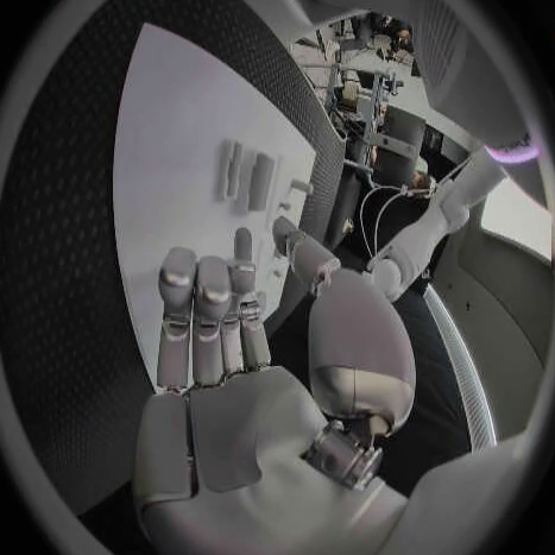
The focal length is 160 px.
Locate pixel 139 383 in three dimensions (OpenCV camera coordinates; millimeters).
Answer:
(-192, 120, 153)

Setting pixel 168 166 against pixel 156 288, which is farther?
pixel 156 288

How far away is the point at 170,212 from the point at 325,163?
457 millimetres

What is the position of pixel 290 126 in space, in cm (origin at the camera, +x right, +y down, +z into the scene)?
(2.4, -20.9, 22.9)

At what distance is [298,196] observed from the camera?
0.34 m

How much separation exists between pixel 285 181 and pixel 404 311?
2.15 meters

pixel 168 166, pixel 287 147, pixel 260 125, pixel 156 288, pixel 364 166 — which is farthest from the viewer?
pixel 364 166

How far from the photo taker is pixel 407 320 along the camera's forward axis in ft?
4.96

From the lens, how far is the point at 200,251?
0.18m

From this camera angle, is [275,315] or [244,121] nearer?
[244,121]

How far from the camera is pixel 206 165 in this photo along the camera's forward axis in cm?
14.0

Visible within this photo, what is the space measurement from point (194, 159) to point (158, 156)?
37 mm

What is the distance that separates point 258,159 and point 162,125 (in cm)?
11.0

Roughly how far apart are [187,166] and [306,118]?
265mm

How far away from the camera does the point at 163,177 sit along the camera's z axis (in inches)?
4.25

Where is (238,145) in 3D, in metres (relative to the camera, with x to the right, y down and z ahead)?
(-0.046, -0.127, 0.163)

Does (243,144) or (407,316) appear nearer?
(243,144)

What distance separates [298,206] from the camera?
0.37m

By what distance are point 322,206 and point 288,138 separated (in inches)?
13.94

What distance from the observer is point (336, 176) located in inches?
23.34

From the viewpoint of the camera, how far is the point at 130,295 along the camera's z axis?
113 mm

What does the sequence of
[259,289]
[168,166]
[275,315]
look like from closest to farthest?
1. [168,166]
2. [259,289]
3. [275,315]

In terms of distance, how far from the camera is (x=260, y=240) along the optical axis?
277mm
